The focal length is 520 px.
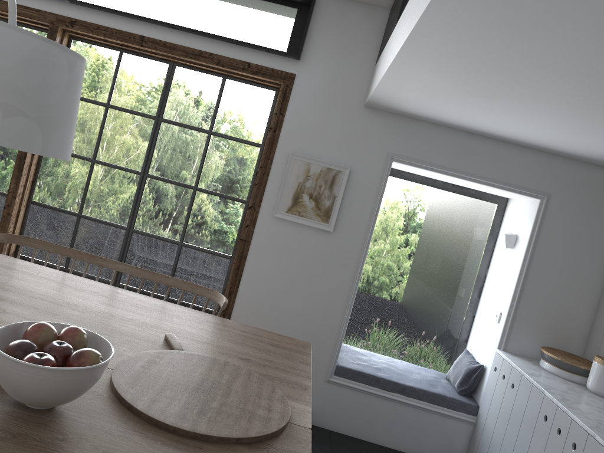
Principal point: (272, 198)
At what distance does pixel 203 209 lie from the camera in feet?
12.9

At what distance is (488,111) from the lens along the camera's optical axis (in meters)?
2.85

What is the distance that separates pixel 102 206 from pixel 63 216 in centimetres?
32

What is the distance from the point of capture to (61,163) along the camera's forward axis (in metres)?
4.00

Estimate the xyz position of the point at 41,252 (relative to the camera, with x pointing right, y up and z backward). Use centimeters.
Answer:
(-178, -42, -402)

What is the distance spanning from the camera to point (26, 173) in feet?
12.9

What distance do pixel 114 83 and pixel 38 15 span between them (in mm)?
716

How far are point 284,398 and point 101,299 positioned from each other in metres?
1.04

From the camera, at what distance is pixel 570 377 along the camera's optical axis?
3250mm

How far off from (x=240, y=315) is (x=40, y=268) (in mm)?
1545

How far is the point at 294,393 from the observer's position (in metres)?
1.92

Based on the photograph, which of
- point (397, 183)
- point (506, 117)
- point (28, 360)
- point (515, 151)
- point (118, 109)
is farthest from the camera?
point (397, 183)

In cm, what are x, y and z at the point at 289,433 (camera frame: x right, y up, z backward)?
(6, -72, -160)

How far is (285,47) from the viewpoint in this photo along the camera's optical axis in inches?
151

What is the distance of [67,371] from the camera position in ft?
4.18

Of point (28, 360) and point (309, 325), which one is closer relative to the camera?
point (28, 360)

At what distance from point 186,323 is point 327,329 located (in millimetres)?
1597

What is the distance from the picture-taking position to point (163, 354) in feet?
6.23

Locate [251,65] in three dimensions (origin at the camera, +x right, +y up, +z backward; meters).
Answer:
(-0.15, 0.95, -3.73)

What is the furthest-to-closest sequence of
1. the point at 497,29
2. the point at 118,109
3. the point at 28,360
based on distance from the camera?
the point at 118,109 > the point at 497,29 > the point at 28,360

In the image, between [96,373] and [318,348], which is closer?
[96,373]

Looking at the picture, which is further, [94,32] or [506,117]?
[94,32]

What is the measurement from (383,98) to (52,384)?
2.57 m
